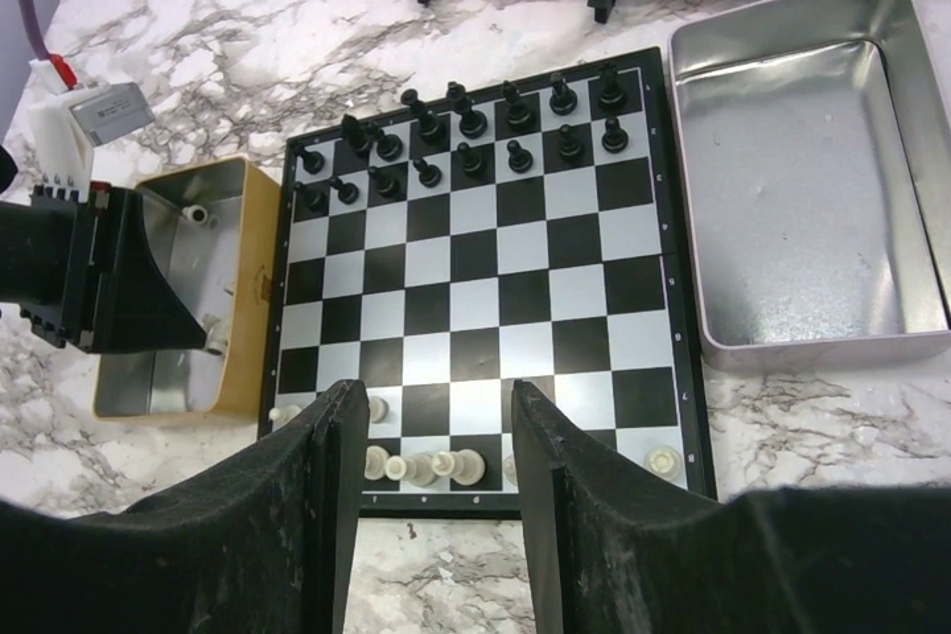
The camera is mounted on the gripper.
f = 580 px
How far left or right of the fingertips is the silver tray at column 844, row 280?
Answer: 8.1 inches right.
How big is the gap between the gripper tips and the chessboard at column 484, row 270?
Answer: Approximately 8.4 inches.
